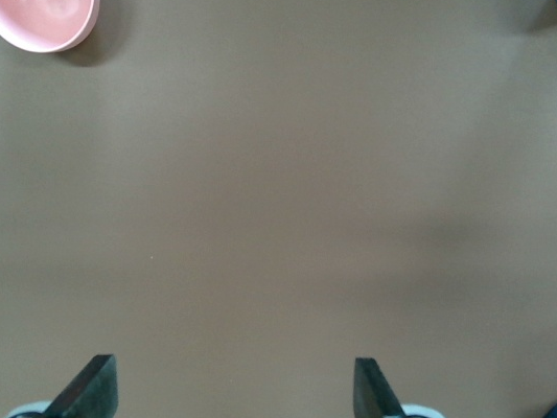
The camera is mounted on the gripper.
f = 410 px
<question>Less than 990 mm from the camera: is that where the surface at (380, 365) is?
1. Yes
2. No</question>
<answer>1.</answer>
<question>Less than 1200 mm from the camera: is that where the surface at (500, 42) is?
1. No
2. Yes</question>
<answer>2.</answer>
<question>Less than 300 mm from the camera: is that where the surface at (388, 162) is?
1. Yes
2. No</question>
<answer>2.</answer>
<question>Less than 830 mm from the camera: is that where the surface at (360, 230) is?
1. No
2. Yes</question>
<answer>2.</answer>
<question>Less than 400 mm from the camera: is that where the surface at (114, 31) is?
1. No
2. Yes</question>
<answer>1.</answer>
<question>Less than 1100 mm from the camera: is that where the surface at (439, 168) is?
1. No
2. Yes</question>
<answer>2.</answer>
